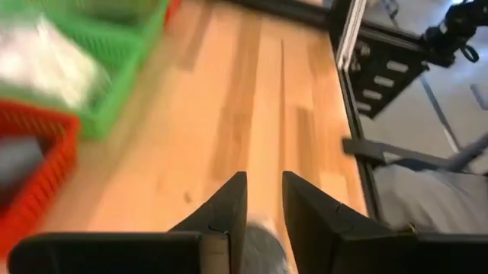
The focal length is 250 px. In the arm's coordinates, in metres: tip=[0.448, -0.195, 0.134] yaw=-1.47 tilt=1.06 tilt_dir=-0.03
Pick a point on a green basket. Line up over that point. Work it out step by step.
Green basket: at (119, 46)
Where the gripper would land: (220, 260)
Offset right in the picture ≈ -0.136 m
Offset up in the picture ≈ 0.195 m
Picture right, in the arm's axes = (cos(yaw), sin(yaw)) = (cos(-1.47), sin(-1.47)) = (0.101, -0.995)
Picture up, in the arm's axes = (-sin(yaw), cos(yaw)) = (0.995, 0.101)
Move = offset right · picture right + offset up · picture up = -0.136 · (0.101, -0.995) + 0.195 · (0.995, 0.101) = (0.180, 0.155) m
Target = tip + move = (0.448, -0.195) + (0.180, 0.155) = (0.628, -0.040) m
Length of the move = √(0.180² + 0.155²) = 0.238 m
Already lined up (within 0.02 m)? 0.238 ≥ 0.02, so no
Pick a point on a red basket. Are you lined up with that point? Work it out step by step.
Red basket: at (26, 120)
Where the gripper would land: (220, 260)
Offset right in the picture ≈ -0.174 m
Offset up in the picture ≈ 0.082 m
Picture right, in the arm's axes = (cos(yaw), sin(yaw)) = (cos(-1.47), sin(-1.47)) = (0.101, -0.995)
Picture up, in the arm's axes = (-sin(yaw), cos(yaw)) = (0.995, 0.101)
Move = offset right · picture right + offset up · picture up = -0.174 · (0.101, -0.995) + 0.082 · (0.995, 0.101) = (0.064, 0.181) m
Target = tip + move = (0.448, -0.195) + (0.064, 0.181) = (0.512, -0.014) m
Length of the move = √(0.064² + 0.181²) = 0.192 m
Lined up (within 0.02 m)? 0.192 ≥ 0.02, so no
